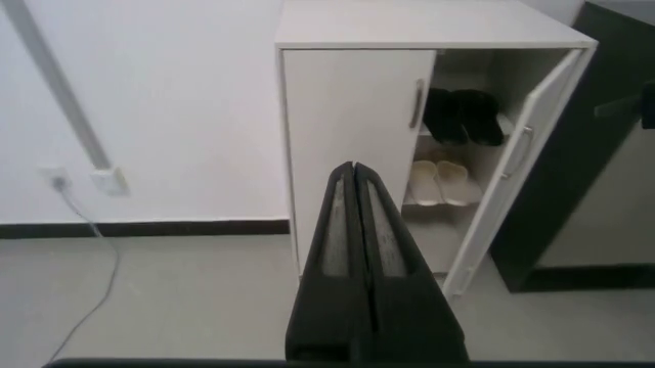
point (68, 189) range from camera:
948 millimetres
depth to point (496, 346):
859 millimetres
est. distance point (64, 241) to point (538, 179):
1396 millimetres
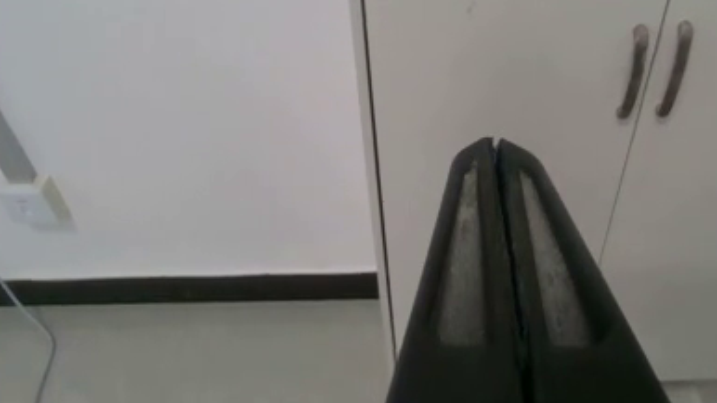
point (340, 77) range from camera:
763 millimetres
depth to point (214, 62):
769 millimetres
est. distance point (119, 28) to point (60, 337):
577 millimetres
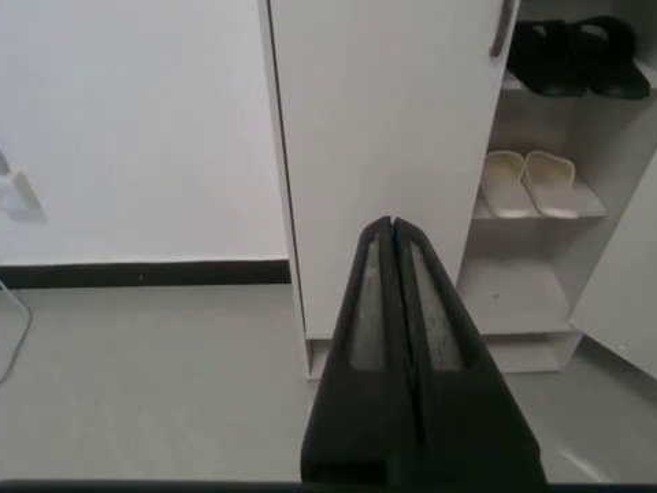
point (179, 203) range from camera:
839 millimetres
depth to point (225, 56):
666 millimetres
est. distance point (225, 56) to point (550, 312):
654 millimetres
